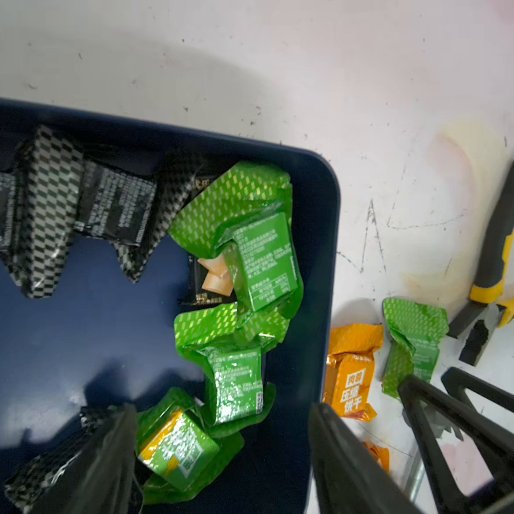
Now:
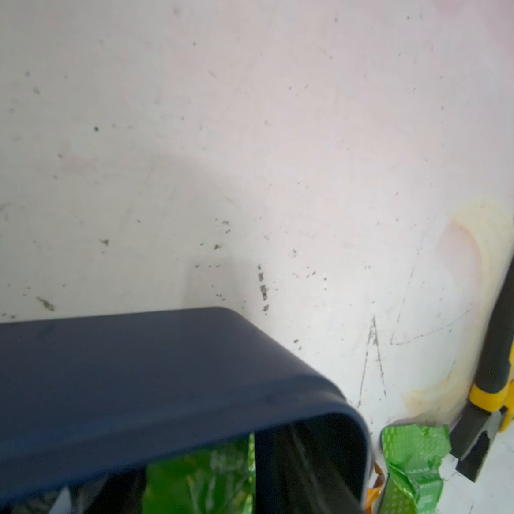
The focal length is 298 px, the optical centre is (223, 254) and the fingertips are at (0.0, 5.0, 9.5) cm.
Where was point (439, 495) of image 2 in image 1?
[435, 359]
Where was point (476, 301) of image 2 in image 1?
[470, 208]
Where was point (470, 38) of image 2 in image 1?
out of view
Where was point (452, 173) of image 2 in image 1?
[436, 93]
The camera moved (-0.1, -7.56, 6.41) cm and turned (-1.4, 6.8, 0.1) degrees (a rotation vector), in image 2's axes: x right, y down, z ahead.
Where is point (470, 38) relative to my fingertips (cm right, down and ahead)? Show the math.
Match in image 1: out of view, so can't triangulate
Depth by eye: about 16.3 cm
Right of the camera: about 13.6 cm
Down from the camera: about -11.1 cm
Offset = (right, down, depth) - fingertips = (13.6, -11.1, 16.3) - (0.0, 5.0, 9.5) = (13.6, -16.1, 6.8) cm
Between the fingers? no
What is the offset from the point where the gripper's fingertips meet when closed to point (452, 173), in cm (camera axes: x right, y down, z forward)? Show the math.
Match in image 1: (436, 93)
Lens distortion: small, but non-square pixels can throw off triangulation
Depth by eye: about 17.5 cm
Right of the camera: about 13.5 cm
Down from the camera: about -4.5 cm
Offset = (right, down, depth) - fingertips = (13.5, -4.5, 17.5) - (0.0, 5.0, 9.5) = (13.5, -9.5, 8.0) cm
Between the fingers? no
